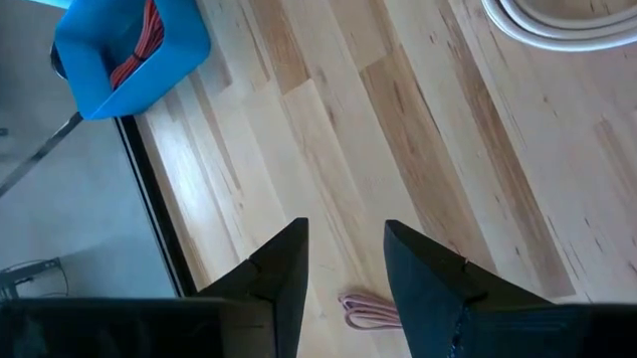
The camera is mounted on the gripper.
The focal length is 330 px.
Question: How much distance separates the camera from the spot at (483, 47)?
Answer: I'd say 9.8 inches.

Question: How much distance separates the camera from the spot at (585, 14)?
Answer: I'd say 8.6 inches.

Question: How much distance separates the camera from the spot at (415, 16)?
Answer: I'd say 10.6 inches.

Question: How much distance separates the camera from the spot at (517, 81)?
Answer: I'd say 9.5 inches.

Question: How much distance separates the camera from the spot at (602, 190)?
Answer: I'd say 8.8 inches.

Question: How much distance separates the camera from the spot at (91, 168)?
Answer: I'd say 84.3 inches.

